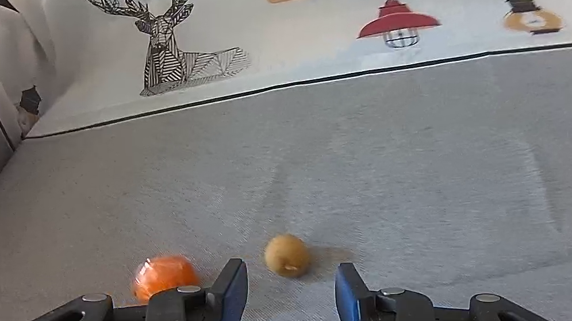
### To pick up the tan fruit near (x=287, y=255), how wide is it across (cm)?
Around 3 cm.

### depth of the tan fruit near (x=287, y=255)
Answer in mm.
Around 251 mm.

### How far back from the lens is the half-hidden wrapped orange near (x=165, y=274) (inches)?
Around 10 in.

